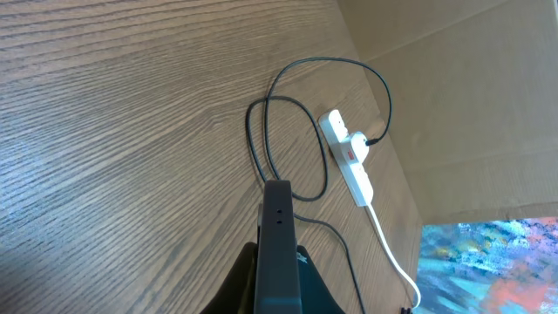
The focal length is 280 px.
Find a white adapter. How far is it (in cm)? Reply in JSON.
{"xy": [347, 145], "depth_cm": 52.6}
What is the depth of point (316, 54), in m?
0.612
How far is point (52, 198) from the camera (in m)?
0.202
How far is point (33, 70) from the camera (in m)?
0.211
